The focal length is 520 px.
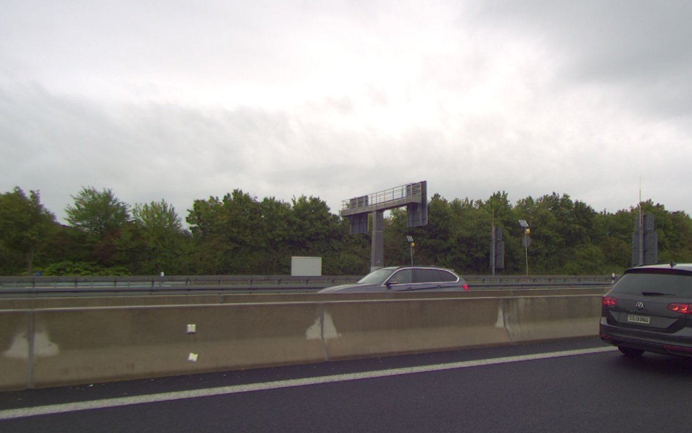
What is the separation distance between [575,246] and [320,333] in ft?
248

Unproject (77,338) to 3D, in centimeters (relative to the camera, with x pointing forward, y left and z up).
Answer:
(611, 307, -135)

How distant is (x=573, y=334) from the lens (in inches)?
270

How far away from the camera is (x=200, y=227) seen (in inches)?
2757

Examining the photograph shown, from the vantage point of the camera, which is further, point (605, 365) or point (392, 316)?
point (392, 316)

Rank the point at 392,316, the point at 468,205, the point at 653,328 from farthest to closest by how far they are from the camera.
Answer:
the point at 468,205
the point at 392,316
the point at 653,328

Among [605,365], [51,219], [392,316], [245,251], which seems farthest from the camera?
[245,251]

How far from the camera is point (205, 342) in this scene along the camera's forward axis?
6.76 metres

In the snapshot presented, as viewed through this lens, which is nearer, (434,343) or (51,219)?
(434,343)

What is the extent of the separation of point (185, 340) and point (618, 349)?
5.43m

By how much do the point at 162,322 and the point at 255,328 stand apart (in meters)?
1.18

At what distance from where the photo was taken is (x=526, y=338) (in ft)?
29.7

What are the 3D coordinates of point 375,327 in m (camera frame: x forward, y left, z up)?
(7.87, -0.45, -1.62)

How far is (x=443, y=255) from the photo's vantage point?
230 feet

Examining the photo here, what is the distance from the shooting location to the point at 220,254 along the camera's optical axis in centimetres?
6536

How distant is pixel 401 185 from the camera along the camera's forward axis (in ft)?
146

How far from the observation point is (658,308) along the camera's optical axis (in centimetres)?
612

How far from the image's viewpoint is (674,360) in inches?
227

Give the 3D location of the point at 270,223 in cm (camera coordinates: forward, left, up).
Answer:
(6958, 986, -97)

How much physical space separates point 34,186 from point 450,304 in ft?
160

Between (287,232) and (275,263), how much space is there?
160 inches

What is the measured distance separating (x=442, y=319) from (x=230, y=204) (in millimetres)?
61711

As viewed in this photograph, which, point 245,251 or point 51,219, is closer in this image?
point 51,219
